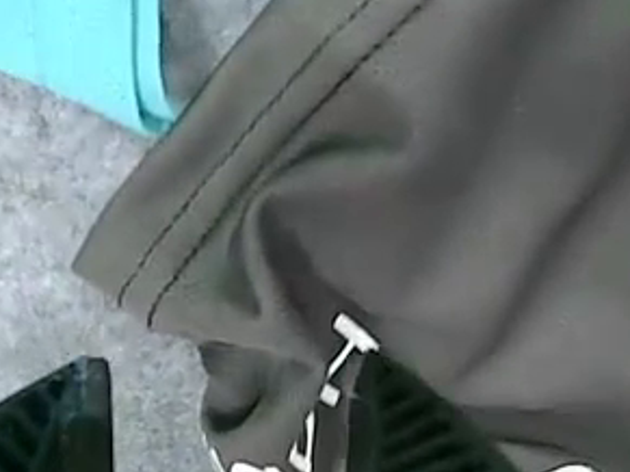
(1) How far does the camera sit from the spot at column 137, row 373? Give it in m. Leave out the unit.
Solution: 0.213
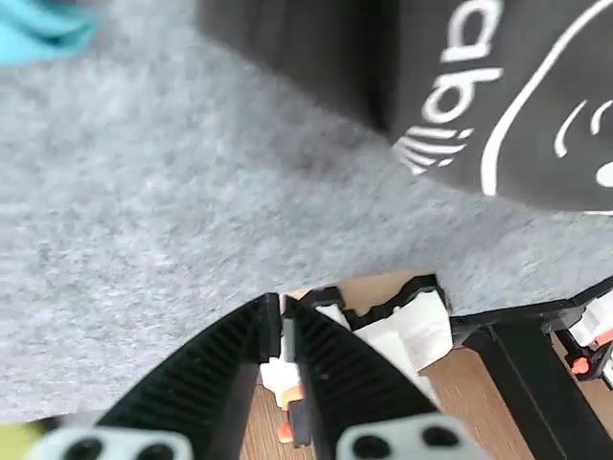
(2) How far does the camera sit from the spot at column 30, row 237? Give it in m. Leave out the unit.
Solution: 0.129
